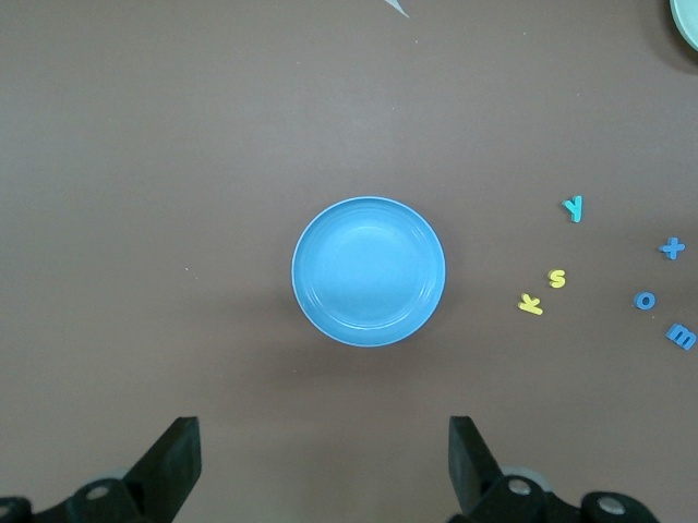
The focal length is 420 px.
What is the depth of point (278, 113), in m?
0.533
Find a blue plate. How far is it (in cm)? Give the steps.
Position in the image: (369, 264)
Edge pixels: (291, 271), (444, 271)
Size in the image = 444 - 291 = 153 px
Physical size ~ 19.6 cm
Distance from the camera = focal length * physical size / size in the image = 420 * 19.6 / 153 = 53.8 cm
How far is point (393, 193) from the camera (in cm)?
55.2
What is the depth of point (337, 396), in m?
0.597
